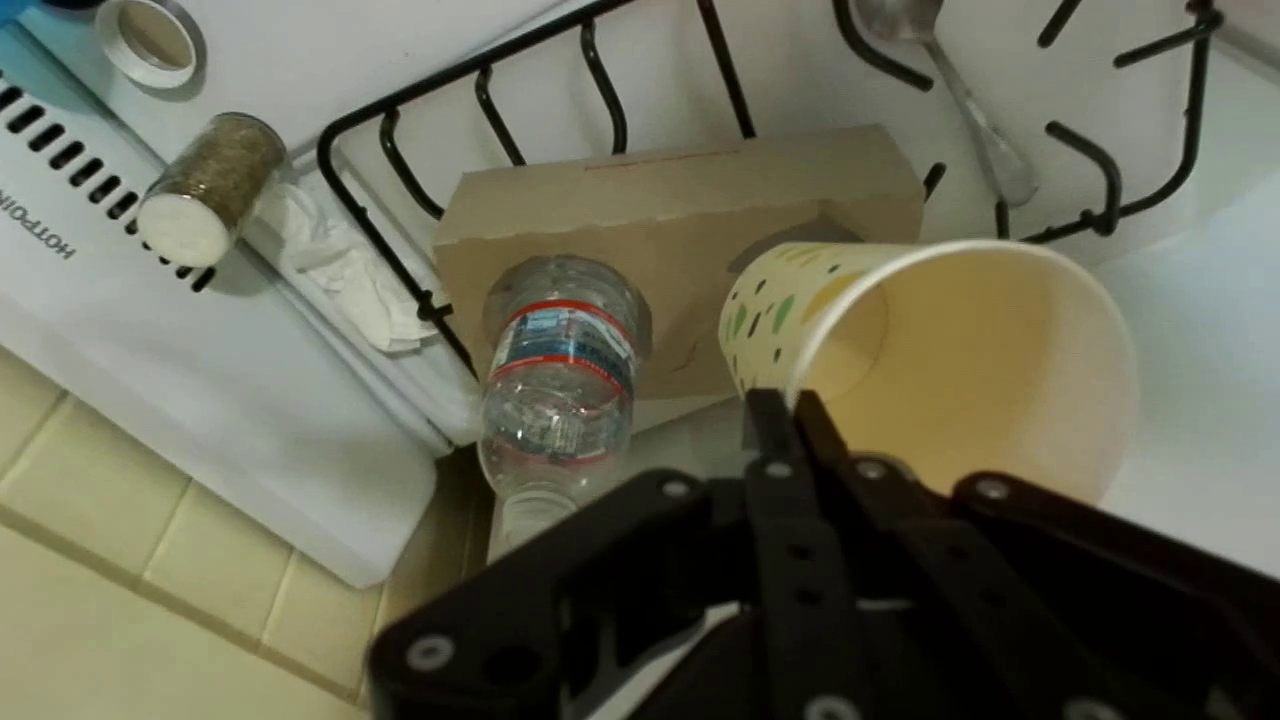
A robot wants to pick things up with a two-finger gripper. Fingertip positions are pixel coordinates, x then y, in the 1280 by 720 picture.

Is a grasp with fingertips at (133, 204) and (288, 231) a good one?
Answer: Yes

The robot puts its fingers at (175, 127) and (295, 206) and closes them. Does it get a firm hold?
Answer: No

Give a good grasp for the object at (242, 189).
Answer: [[145, 153], [266, 243]]

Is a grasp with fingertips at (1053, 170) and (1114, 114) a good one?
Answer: Yes

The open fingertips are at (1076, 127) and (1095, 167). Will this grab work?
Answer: No

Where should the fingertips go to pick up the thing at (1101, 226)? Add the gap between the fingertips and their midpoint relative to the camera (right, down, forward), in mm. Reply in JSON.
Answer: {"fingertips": [[1064, 173], [1119, 143]], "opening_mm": 30, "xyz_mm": [249, -114, 411]}

